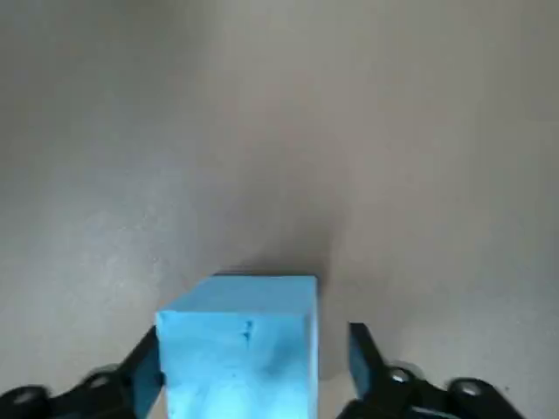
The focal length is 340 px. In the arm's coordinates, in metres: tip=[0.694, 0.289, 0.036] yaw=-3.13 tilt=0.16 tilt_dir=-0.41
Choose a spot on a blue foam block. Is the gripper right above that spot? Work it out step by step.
Blue foam block: pixel (240, 349)
Spot straight below the gripper: (262, 329)
Gap right in the image ≈ -0.002 m
Gap up in the image ≈ 0.005 m (measured in the arm's xy plane; from this camera angle, the point appears below the landing spot)
Image right, in the arm's axes = (cos(yaw), sin(yaw)) = (cos(-3.13), sin(-3.13)) = (-1.000, -0.012)
Image up, in the arm's axes = (-sin(yaw), cos(yaw)) = (0.012, -1.000)
Move = gap right × image right + gap up × image up = -0.002 × (-1.000, -0.012) + 0.005 × (0.012, -1.000) = (0.002, -0.005) m
New position = tip + move = (0.694, 0.289) + (0.002, -0.005) = (0.696, 0.284) m
Length of the move = √(0.002² + (-0.005)²) = 0.005 m
Lined up (within 0.02 m)? 0.005 < 0.02, so yes
